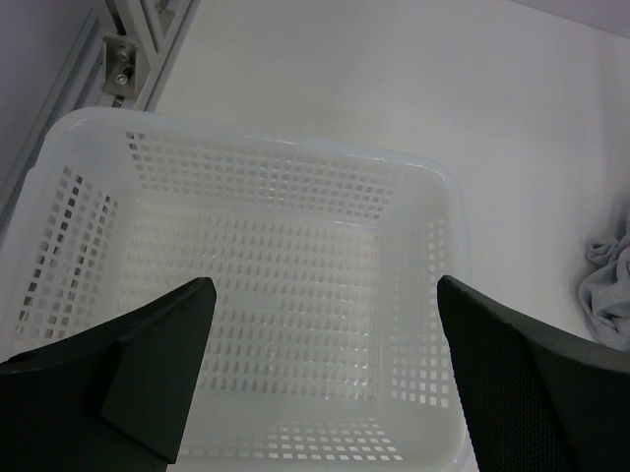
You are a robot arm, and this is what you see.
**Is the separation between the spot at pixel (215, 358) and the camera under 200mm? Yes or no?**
no

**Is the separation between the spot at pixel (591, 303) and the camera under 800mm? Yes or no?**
yes

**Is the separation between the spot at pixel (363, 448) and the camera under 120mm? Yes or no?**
no

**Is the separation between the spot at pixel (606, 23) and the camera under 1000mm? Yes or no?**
yes

